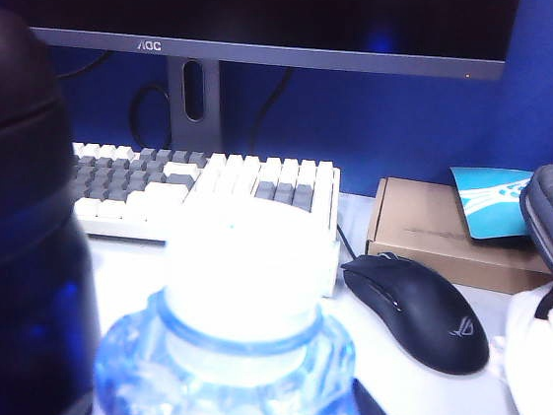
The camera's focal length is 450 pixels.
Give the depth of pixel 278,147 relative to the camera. 56.5 centimetres
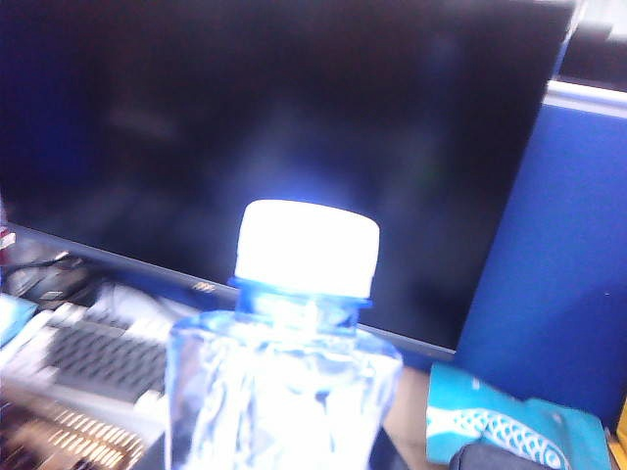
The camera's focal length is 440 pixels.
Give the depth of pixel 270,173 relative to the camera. 46.1 centimetres
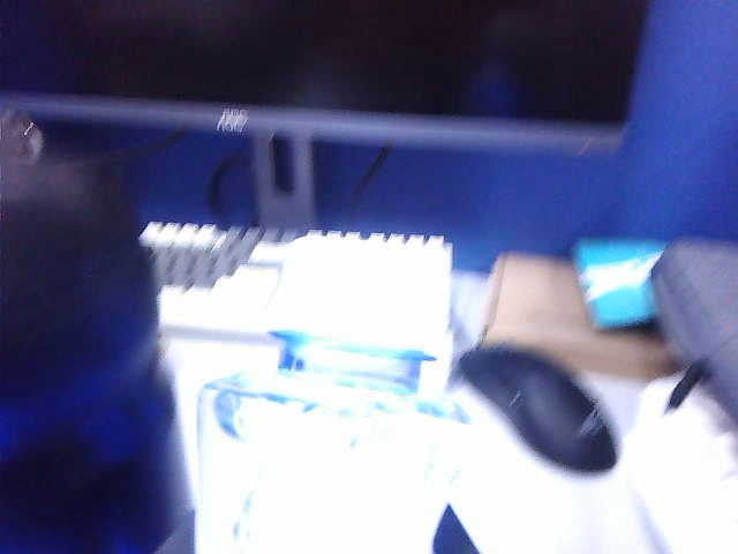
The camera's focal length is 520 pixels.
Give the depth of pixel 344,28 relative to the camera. 39.3 centimetres
